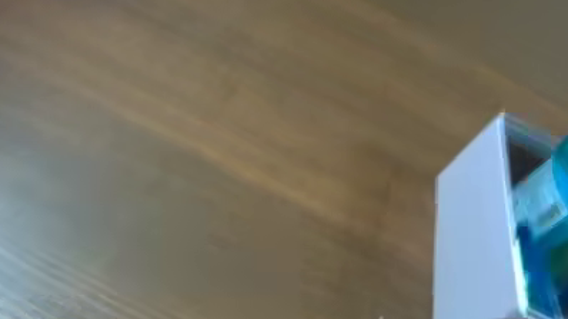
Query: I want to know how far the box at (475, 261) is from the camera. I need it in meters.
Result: 0.323 m
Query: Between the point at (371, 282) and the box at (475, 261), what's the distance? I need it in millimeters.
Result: 78 mm
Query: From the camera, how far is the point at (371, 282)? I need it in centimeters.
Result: 34.9 cm
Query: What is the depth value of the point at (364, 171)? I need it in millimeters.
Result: 424 mm
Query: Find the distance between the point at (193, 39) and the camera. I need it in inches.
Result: 18.1 in
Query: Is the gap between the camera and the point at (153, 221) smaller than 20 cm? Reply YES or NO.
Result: NO
